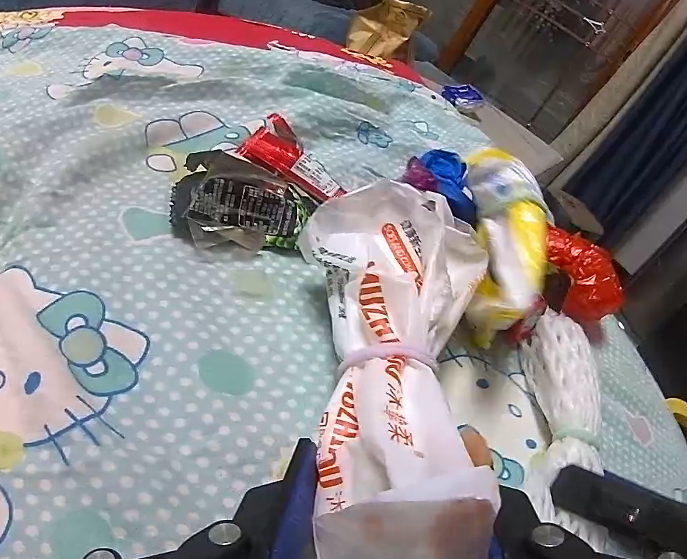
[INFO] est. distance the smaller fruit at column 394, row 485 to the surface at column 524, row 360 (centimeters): Can't see any smaller fruit.
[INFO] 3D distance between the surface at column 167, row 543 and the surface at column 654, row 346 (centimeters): 148
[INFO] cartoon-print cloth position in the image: column 41, row 308
